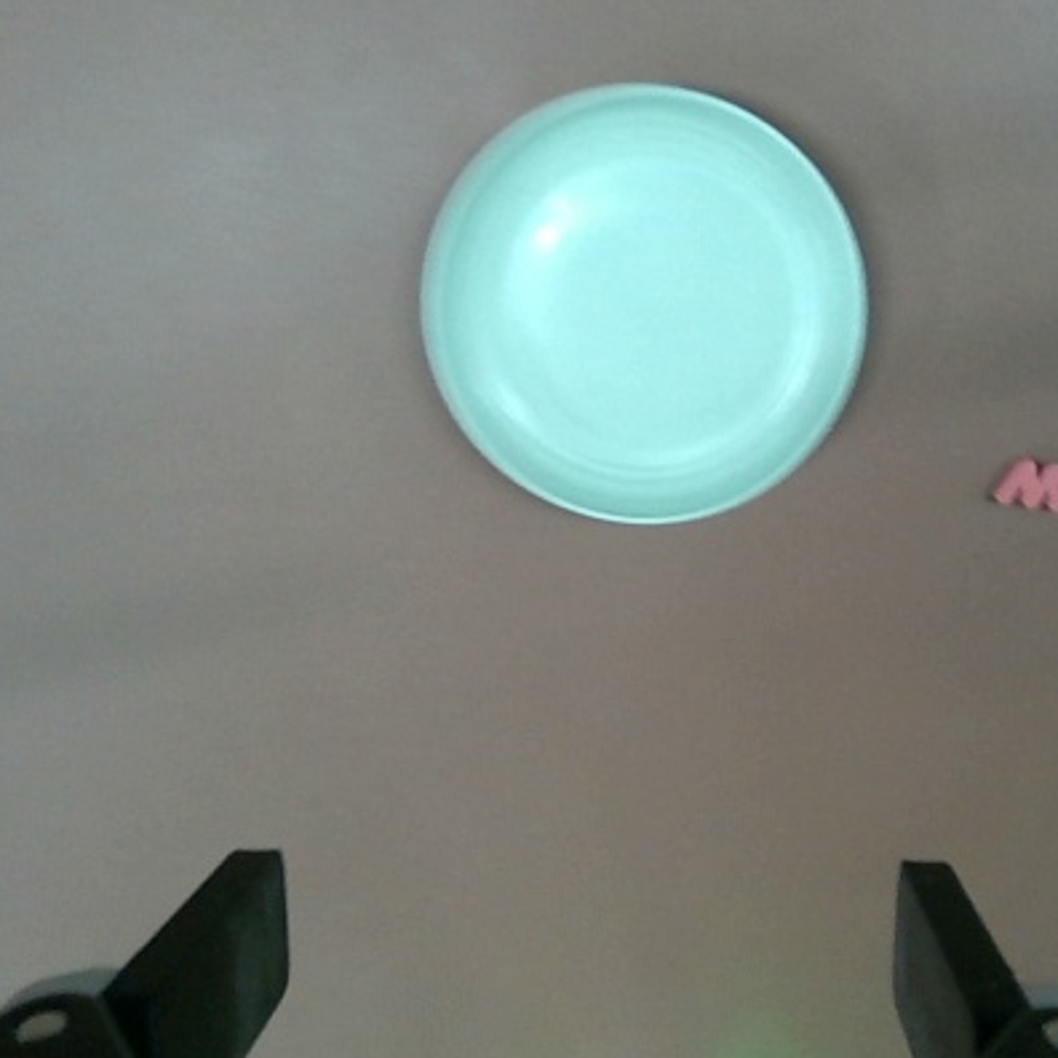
The width of the round pale mint-green plate is 200 millimetres.
